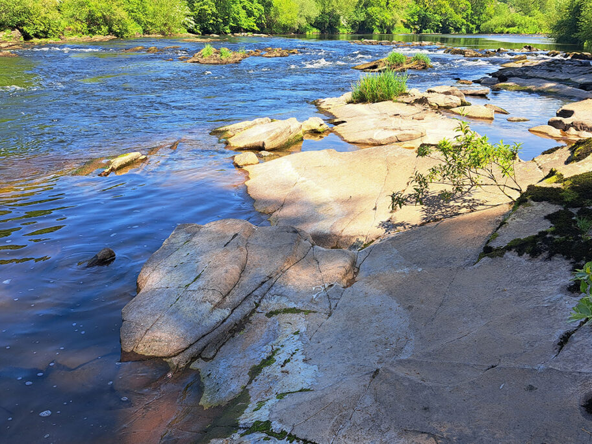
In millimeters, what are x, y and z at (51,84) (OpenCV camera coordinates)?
(-10762, -6046, 19585)

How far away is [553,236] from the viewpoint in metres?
3.87

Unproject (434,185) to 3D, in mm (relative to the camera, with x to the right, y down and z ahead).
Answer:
(1977, -519, 6209)

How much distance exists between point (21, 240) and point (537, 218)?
21.9 ft

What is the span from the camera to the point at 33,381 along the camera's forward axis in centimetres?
390

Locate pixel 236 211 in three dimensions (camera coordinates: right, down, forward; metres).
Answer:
(-1.01, -0.18, 7.55)

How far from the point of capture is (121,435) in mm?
3350

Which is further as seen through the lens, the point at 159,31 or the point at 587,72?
the point at 159,31

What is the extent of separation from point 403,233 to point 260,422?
297 cm

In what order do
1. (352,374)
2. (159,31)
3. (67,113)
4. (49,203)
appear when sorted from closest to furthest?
(352,374), (49,203), (67,113), (159,31)

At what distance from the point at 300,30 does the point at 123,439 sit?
7568 centimetres

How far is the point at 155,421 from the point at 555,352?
2.92 m

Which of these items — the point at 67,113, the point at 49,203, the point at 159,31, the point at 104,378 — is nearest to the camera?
the point at 104,378

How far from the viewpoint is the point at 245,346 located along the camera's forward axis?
3924mm

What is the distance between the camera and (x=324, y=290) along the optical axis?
440 centimetres

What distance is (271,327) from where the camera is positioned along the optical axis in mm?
4045

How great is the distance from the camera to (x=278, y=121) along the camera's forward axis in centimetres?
1188

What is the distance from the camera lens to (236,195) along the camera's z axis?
8239 mm

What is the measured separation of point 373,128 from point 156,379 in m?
9.66

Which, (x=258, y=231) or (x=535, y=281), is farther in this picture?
(x=258, y=231)

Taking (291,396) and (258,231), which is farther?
(258,231)

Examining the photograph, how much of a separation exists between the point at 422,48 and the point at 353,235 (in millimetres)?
41287

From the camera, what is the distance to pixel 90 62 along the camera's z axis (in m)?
27.6
